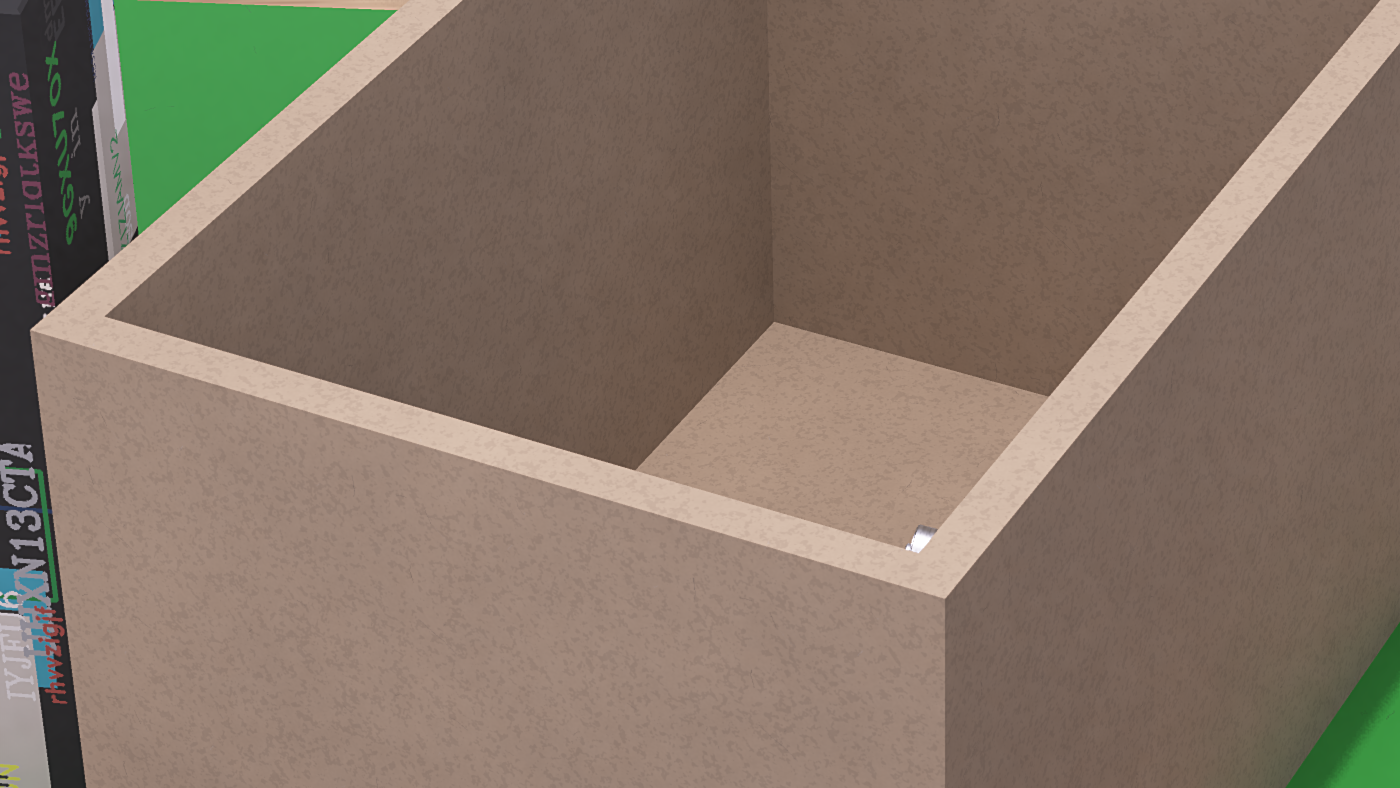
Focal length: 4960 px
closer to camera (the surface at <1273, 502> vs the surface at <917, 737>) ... The surface at <917, 737>
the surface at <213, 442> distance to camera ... 966 millimetres
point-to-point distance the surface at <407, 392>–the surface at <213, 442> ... 139 millimetres
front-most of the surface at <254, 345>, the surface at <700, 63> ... The surface at <254, 345>
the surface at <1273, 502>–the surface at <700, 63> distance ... 212 millimetres
